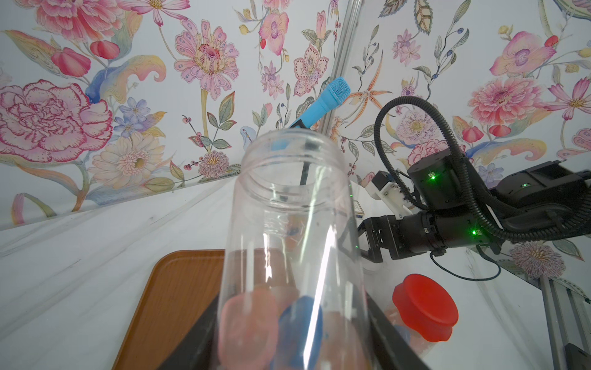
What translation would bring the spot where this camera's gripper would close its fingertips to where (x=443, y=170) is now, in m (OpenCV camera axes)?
(0.182, -0.061, 0.155)

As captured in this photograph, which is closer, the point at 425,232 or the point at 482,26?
the point at 425,232

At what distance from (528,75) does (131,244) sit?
897 mm

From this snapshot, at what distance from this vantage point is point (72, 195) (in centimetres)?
41.0

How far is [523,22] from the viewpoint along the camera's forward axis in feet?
1.538

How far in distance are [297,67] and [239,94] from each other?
22.8 centimetres

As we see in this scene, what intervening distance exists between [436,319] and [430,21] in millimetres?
704

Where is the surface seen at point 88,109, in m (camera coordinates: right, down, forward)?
(-0.373, -0.120, 0.376)

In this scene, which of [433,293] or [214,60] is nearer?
[433,293]

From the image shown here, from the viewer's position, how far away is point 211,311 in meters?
0.076

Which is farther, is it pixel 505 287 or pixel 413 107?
pixel 413 107

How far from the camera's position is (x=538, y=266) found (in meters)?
0.520

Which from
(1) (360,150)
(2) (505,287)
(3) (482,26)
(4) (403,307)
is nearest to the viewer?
(4) (403,307)

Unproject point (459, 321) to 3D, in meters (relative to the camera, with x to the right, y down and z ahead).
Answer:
(0.294, 0.232, 0.363)

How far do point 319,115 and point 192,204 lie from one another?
0.346m

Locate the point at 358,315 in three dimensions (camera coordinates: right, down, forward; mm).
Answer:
(26, 49, 81)

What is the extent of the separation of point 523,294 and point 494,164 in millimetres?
290

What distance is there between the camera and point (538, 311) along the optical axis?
16.34 inches

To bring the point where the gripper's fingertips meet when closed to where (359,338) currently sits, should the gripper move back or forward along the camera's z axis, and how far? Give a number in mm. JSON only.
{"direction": "back", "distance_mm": 18}

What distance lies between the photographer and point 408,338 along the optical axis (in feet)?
0.854

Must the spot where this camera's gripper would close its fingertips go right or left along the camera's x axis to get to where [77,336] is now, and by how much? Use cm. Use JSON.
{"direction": "left", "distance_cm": 25.6}

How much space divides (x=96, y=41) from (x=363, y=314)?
0.524 metres

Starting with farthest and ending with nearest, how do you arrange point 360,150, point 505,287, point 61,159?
point 360,150 → point 505,287 → point 61,159

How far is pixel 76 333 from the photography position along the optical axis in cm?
24.8

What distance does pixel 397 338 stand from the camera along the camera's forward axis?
0.065 meters

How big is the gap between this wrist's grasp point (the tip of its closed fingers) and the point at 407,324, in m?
0.250

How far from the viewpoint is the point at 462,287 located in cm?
42.9
